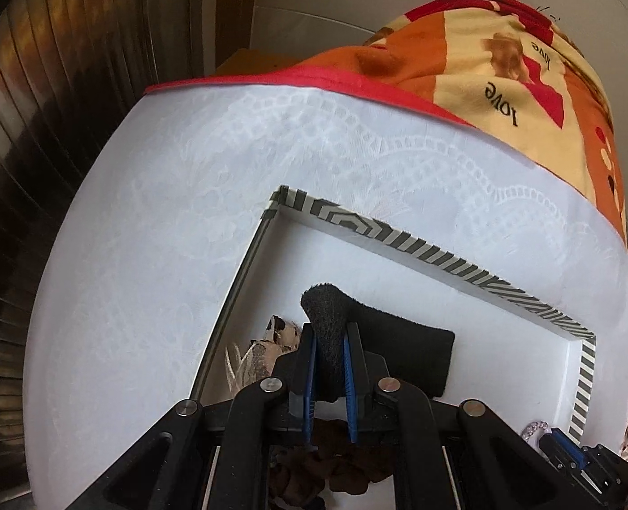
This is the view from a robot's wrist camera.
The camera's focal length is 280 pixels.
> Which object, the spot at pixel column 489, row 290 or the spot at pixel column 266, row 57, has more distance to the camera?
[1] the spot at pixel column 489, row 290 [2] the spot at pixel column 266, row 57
[2] the spot at pixel column 266, row 57
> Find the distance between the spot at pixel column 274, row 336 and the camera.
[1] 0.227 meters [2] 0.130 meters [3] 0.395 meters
[2] 0.130 meters
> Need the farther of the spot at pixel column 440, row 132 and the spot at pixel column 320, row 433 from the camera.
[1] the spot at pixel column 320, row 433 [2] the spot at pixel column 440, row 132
[2] the spot at pixel column 440, row 132
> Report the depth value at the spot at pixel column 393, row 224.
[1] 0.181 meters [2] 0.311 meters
[1] 0.181 meters
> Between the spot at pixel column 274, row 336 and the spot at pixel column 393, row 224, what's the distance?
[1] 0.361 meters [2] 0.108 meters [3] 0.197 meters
[2] 0.108 meters
